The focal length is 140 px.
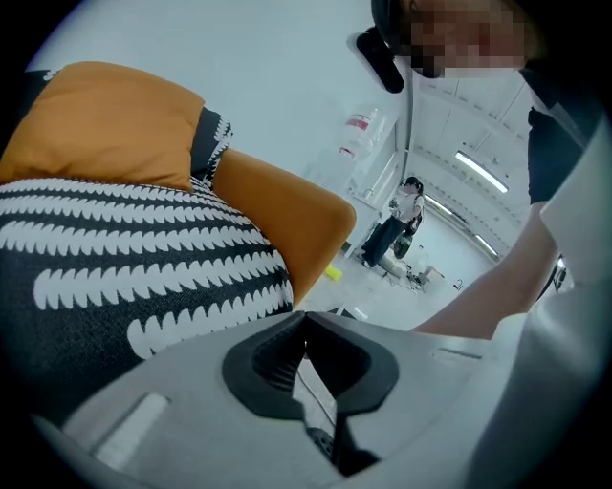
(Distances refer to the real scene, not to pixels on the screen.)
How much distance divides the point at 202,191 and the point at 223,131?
0.318m

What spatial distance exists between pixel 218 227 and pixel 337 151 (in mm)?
1157

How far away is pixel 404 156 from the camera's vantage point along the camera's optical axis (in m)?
3.518

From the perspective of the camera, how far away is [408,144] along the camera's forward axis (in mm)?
2970

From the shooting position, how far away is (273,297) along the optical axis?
22.7cm

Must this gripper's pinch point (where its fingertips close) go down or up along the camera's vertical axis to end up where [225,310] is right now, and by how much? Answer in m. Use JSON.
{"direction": "down", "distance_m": 0.032}

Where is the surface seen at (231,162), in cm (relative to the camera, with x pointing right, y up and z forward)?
(-25.3, 27.2, 42.4)

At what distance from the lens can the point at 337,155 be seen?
3.356 feet

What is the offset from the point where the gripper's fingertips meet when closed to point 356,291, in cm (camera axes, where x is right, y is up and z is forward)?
(50.9, -46.0, 127.2)

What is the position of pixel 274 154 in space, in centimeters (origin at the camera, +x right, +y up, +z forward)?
(-18.1, 51.5, 75.4)

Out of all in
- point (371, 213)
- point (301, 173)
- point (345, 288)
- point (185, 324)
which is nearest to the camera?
point (185, 324)

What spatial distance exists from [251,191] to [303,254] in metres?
0.227

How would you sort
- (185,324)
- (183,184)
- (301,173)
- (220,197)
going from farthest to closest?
(301,173), (220,197), (183,184), (185,324)

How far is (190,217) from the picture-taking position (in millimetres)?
204

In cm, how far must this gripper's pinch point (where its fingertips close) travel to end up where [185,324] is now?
13.7

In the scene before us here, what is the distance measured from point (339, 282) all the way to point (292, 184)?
124.9 centimetres

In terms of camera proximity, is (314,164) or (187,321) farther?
(314,164)

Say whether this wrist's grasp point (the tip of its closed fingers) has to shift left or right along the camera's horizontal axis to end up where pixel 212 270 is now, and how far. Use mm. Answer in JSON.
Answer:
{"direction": "left", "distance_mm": 132}

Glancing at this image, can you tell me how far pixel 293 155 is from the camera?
0.856 metres

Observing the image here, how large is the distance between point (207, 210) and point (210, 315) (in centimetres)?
19.6

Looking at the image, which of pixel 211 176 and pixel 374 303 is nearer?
pixel 211 176

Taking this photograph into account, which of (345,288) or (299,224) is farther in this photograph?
(345,288)

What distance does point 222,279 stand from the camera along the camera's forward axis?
17.3cm

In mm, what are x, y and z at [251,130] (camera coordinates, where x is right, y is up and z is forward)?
(-267, 546, 571)

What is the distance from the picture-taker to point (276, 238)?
31.8 cm

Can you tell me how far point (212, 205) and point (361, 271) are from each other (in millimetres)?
2090

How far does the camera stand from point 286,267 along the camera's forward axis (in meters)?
0.305
